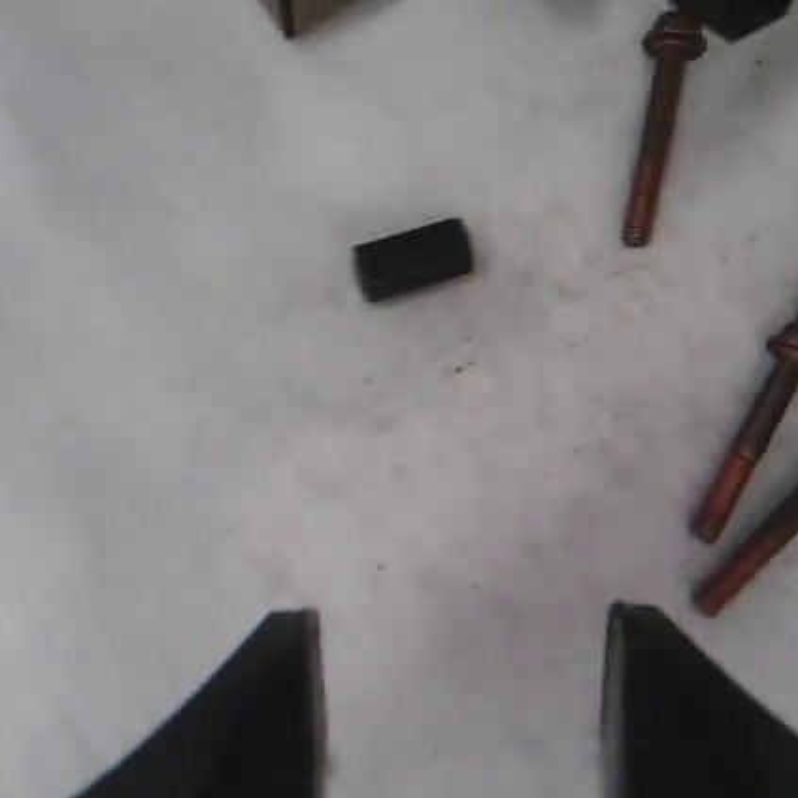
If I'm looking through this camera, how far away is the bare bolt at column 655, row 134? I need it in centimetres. ~29.6 cm
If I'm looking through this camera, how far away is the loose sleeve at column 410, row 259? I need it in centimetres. ~27.1 cm
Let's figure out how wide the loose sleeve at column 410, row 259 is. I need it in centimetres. ~1.8 cm
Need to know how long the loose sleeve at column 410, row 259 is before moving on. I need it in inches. ~1.4 in
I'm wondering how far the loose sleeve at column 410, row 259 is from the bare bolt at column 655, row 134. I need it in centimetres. ~9.1 cm
